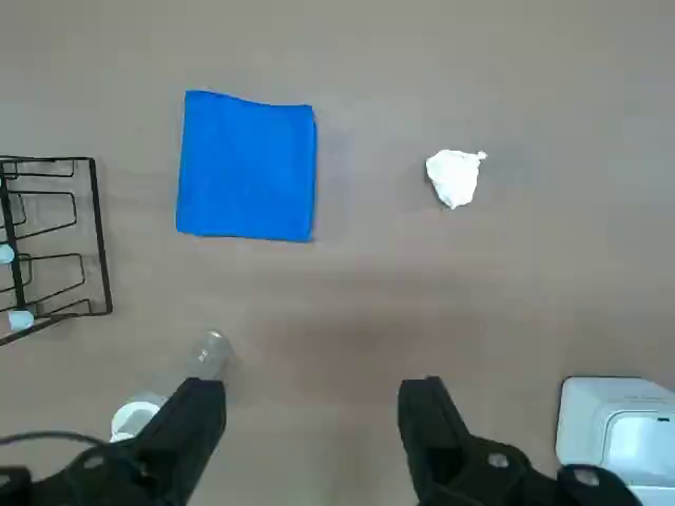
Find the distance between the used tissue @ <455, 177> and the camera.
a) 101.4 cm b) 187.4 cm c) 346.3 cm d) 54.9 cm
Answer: d
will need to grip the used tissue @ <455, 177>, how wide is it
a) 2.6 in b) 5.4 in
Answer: a
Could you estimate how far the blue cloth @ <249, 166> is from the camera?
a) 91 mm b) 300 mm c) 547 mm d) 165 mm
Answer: c
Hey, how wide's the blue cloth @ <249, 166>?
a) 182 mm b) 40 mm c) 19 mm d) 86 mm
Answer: a
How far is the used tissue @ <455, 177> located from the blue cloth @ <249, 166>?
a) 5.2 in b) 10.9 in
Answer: b
